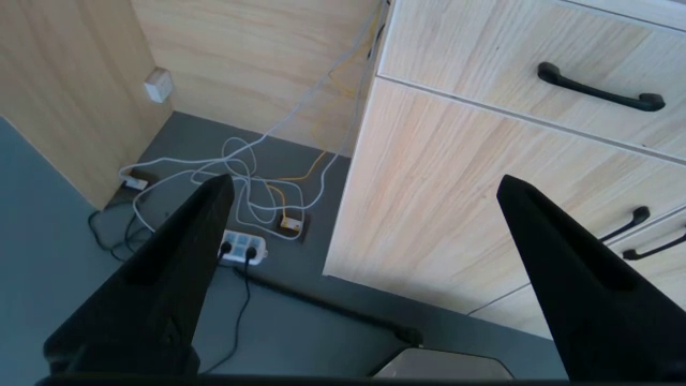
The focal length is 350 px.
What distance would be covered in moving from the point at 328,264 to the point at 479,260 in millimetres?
363

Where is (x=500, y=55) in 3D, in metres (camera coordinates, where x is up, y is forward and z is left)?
(0.139, 0.353, -0.155)

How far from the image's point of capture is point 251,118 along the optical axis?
1.17m

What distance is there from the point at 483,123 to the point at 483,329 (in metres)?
0.77

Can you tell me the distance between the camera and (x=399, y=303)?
39.44 inches

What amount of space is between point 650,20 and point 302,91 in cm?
83.5

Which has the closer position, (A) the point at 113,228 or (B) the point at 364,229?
(B) the point at 364,229

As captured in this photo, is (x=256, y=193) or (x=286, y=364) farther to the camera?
(x=256, y=193)

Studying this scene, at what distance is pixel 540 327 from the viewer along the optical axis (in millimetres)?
954

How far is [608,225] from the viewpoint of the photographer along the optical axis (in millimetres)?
532

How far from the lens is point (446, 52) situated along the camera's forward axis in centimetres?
36.2

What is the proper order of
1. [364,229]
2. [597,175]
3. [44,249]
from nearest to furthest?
[597,175] < [364,229] < [44,249]

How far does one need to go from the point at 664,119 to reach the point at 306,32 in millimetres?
737

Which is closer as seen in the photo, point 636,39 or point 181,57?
point 636,39

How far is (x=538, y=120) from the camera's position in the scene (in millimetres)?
406

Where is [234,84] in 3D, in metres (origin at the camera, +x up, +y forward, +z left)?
(0.334, 1.064, 0.327)

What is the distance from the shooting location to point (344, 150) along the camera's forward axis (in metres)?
1.20

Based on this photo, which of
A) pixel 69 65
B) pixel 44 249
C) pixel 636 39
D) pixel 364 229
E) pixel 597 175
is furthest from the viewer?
pixel 44 249

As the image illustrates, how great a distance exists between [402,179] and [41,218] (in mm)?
1009

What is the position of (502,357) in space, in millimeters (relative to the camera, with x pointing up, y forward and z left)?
(-443, 971, -434)

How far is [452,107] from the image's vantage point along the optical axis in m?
0.42

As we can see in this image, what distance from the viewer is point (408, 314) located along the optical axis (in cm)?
99.0

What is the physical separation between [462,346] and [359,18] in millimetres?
882
